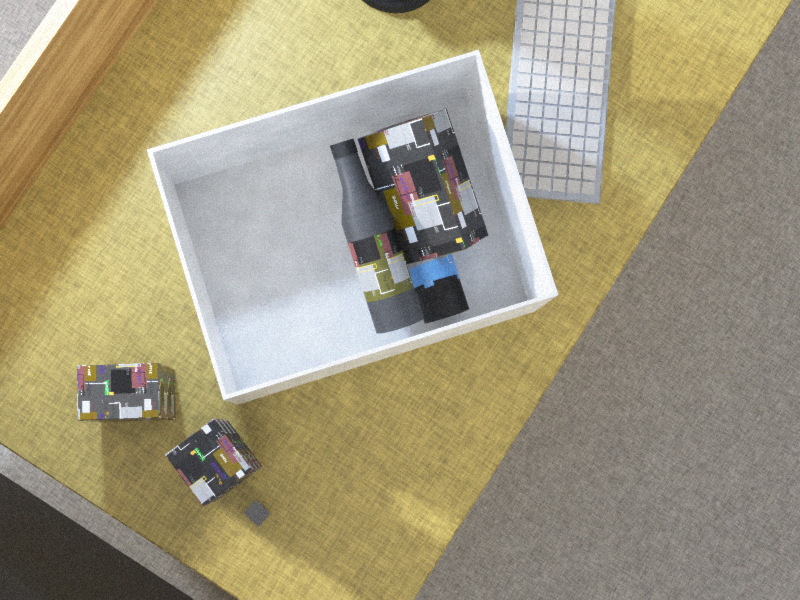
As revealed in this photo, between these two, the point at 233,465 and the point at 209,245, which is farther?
the point at 209,245

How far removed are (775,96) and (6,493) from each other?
1628 millimetres

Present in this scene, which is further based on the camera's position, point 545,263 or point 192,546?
point 192,546

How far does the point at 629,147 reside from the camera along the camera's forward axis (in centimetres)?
195.5

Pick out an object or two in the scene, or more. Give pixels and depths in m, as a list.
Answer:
- box (424, 186): 1.767 m

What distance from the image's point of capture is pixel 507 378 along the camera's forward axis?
1921 millimetres

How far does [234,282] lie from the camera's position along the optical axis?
191.8 cm

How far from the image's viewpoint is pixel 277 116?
173.0cm

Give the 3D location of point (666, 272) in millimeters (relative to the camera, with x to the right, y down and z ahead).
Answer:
(512, -53, 2868)

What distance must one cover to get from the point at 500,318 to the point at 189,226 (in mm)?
422

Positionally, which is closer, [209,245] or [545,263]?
[545,263]

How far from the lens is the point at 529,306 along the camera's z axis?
1764 millimetres

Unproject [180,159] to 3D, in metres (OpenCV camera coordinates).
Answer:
(-0.264, -0.169, 1.793)

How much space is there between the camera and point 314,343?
191.4 centimetres

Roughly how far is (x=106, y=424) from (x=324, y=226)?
0.376 meters

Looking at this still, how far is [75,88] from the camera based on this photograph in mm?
1854

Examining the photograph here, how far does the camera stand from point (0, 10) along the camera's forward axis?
2872mm

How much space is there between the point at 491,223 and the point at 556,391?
37.82 inches
